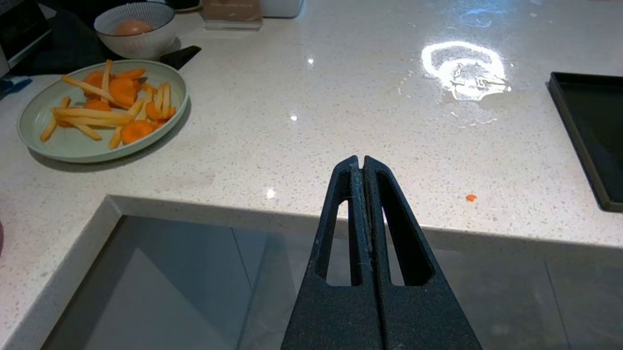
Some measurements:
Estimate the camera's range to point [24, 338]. 33.0 centimetres
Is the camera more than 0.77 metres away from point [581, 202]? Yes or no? no
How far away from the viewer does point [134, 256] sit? 50.8 centimetres
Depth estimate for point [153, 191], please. 42.6 centimetres
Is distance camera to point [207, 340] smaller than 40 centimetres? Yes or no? no
